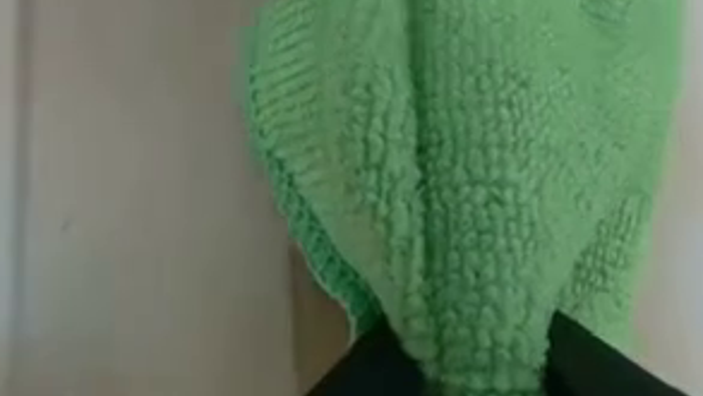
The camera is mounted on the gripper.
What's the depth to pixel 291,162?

Roughly 110mm

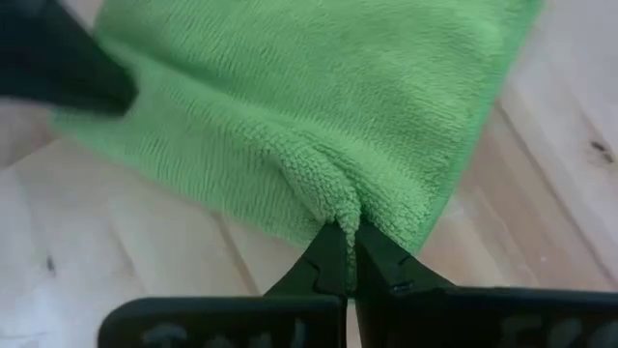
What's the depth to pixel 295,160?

Roughly 107mm

